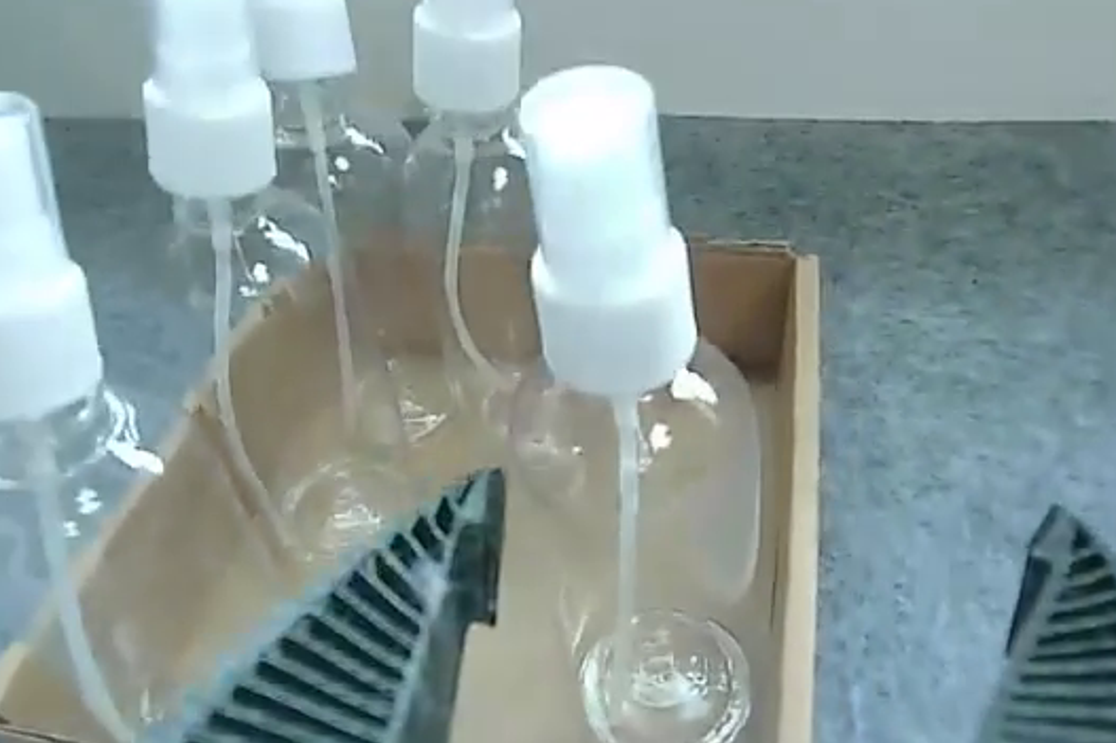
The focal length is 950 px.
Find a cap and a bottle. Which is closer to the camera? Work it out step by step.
Cap: at (610, 259), depth ≈ 13.1 cm
Bottle: at (644, 640), depth ≈ 21.6 cm
Comparison: 13.1 < 21.6
Answer: cap
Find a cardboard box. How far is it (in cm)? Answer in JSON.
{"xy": [174, 559], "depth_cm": 22.7}
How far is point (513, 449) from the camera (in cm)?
25.6
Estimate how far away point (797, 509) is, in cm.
19.0
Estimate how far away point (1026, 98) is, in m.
0.374
